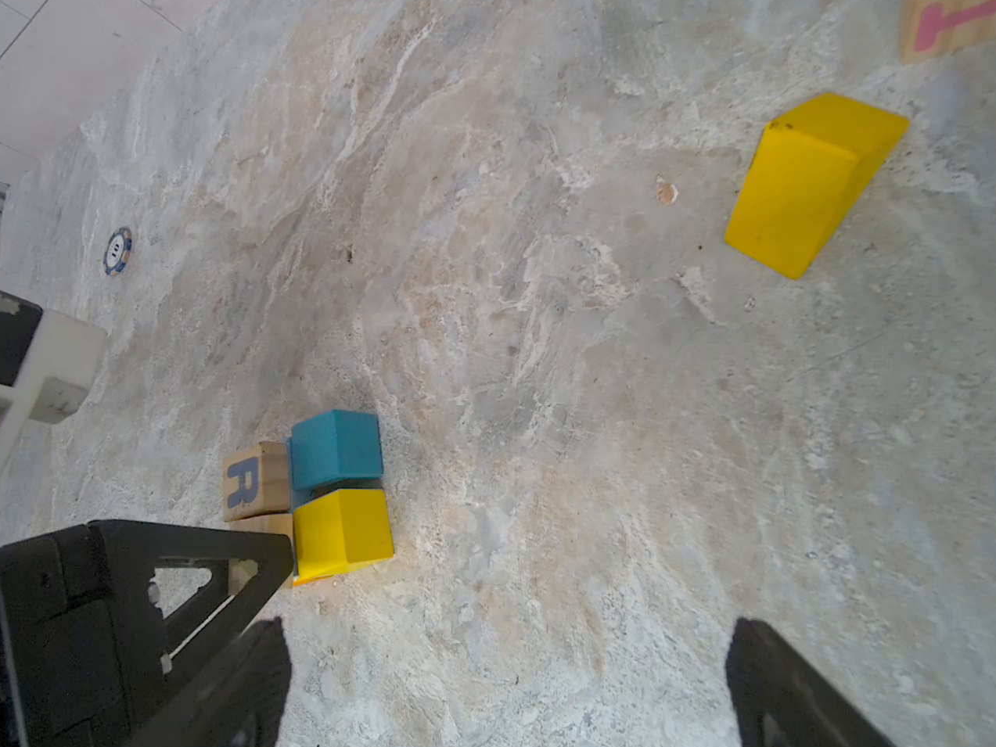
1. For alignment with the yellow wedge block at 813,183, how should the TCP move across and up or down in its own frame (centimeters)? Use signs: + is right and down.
9.7, -5.8
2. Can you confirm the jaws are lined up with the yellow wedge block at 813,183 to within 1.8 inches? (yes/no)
no
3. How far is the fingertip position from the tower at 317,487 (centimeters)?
17.4
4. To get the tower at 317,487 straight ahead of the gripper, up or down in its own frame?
down
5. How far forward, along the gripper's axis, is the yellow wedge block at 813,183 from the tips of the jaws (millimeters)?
104
